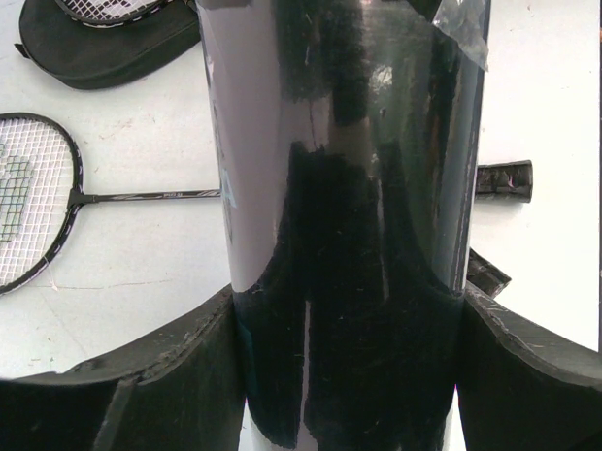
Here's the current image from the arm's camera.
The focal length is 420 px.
What's the along-axis gap between the gripper tips and the racket seen at [16, 198]? Reply in plain English. Only counting the approach direction, the racket seen at [16, 198] is forward of the fingertip plane by 0.219 meters.
Work out how far left or right the black bag seen at [96, 58] is from the claw. Reply in plain English. The lateral shift required before the jaws line up with the black bag seen at [96, 58] is 0.264 meters left.
What's the z-distance of the black bag seen at [96, 58] from the camera? Reply in plain English. The camera sees the black bag seen at [96, 58] at a depth of 0.422 meters.
Which way should the end effector shift to line up with the racket seen at [16, 198], left or right? Reply in plain English. The lateral correction needed for the racket seen at [16, 198] is to the left.
